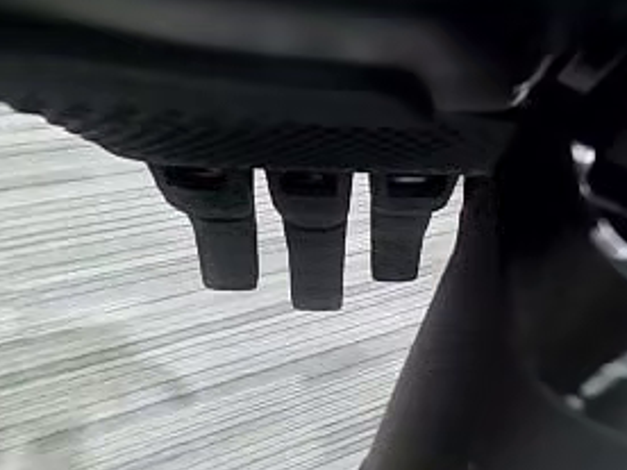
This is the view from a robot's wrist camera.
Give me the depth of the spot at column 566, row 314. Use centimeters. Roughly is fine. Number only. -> 7
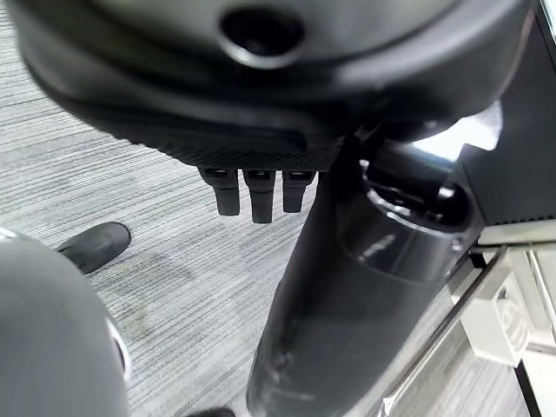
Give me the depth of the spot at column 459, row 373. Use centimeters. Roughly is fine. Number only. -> 101
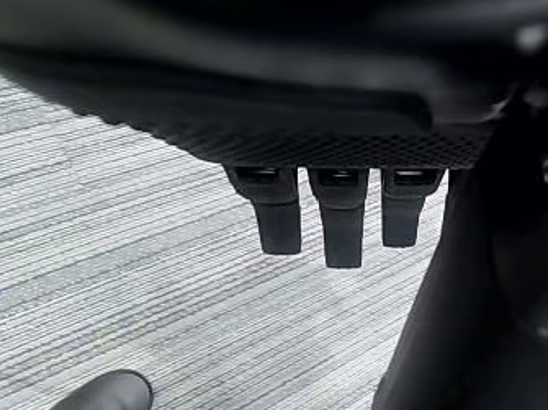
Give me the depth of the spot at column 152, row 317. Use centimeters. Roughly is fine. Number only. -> 60
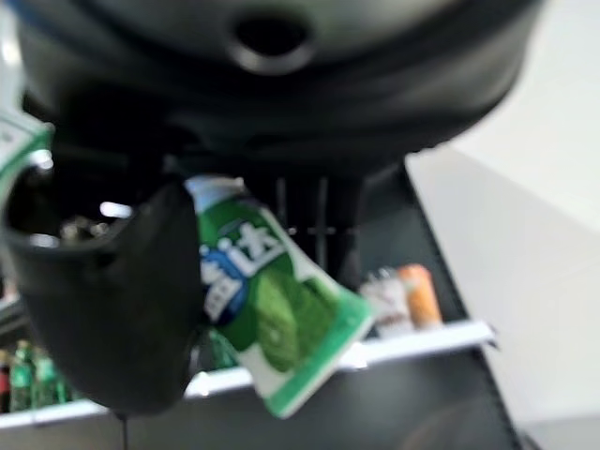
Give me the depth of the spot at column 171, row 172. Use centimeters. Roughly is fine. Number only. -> 7
